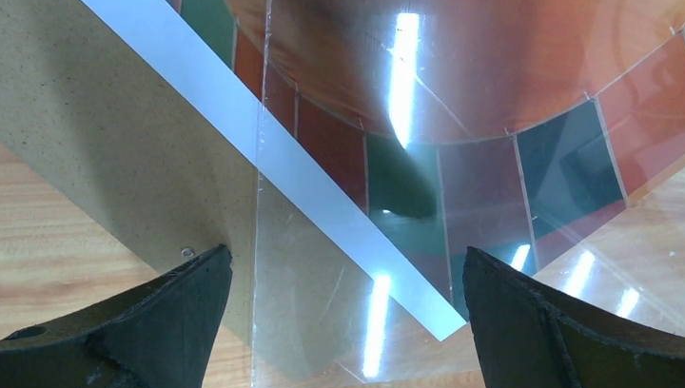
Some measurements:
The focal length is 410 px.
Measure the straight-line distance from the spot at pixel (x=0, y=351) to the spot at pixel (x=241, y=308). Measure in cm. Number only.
11.9
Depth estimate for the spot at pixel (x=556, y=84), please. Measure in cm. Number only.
14.8
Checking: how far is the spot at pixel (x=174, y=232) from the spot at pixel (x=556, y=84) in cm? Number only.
14.6
